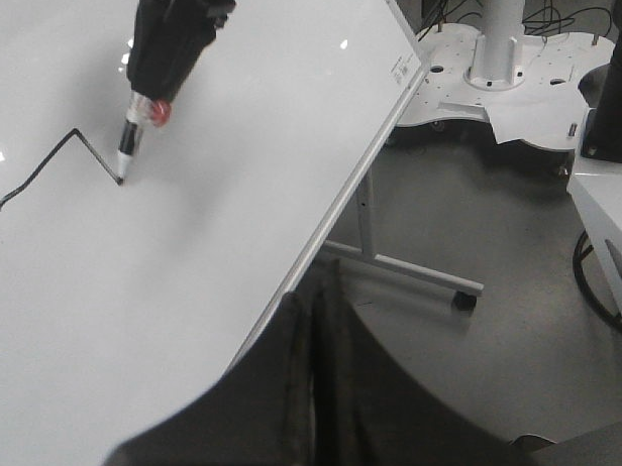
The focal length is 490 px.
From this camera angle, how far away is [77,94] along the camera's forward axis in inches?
15.97

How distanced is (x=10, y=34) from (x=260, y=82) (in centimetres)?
22.8

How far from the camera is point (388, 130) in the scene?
68.8 centimetres

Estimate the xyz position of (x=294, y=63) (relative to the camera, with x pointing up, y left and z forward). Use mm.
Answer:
(193, 19, 557)

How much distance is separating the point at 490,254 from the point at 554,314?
23.9 centimetres

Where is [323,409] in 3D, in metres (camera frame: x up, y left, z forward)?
(-0.033, -0.002, 0.094)

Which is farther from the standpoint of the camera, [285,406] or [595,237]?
[595,237]

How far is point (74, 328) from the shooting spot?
386 mm

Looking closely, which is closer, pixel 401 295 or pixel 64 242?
pixel 64 242

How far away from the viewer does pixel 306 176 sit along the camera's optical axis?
55.8cm

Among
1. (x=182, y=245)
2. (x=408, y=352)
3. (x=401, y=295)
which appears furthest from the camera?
(x=401, y=295)

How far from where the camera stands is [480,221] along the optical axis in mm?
1541

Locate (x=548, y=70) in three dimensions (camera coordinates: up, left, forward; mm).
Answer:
(608, -887, 1830)

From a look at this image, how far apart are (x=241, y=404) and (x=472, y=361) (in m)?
1.259

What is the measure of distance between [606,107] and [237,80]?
0.355 m

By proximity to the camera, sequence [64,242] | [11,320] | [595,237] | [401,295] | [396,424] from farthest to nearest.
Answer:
1. [401,295]
2. [595,237]
3. [64,242]
4. [11,320]
5. [396,424]

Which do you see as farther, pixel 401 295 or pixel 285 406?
pixel 401 295

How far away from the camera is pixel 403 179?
1.725 m

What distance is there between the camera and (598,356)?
1204mm

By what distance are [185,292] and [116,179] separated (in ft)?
0.379

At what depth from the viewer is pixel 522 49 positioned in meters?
1.782

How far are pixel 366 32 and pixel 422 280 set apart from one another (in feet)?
2.935

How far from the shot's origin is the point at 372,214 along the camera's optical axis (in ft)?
4.020
